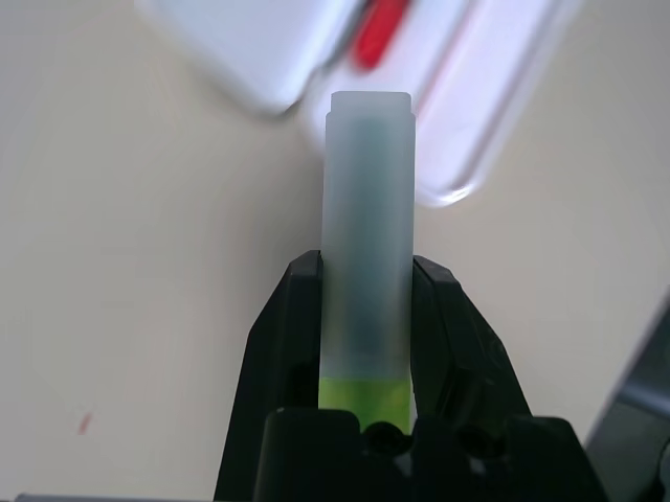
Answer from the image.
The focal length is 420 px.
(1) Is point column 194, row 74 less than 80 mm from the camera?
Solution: no
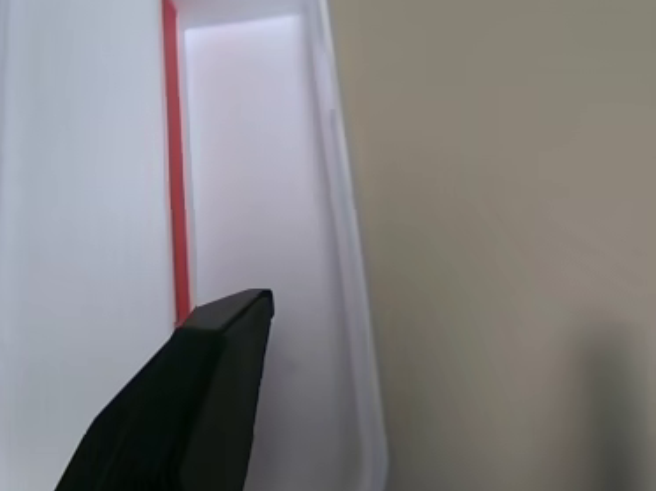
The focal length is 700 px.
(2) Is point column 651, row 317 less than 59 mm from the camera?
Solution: no
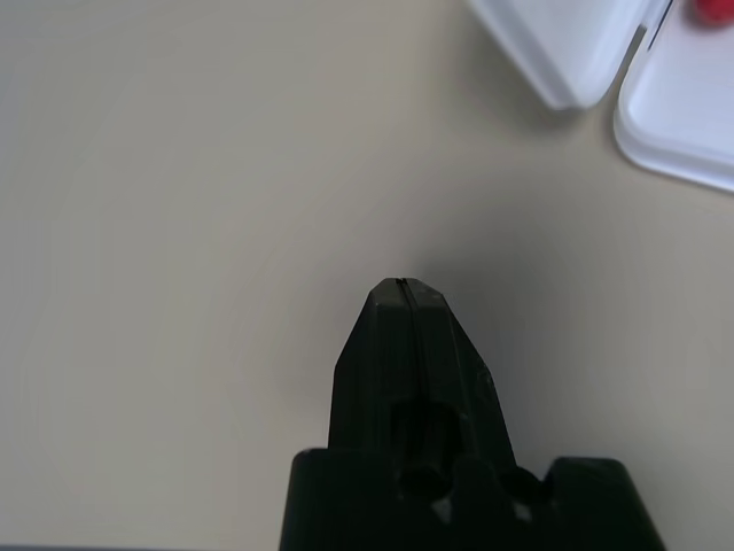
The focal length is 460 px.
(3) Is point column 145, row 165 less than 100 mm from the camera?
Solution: no
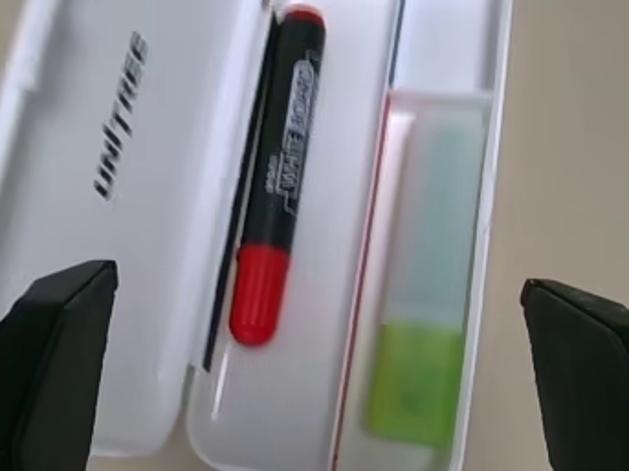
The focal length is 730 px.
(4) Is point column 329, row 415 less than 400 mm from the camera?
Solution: yes
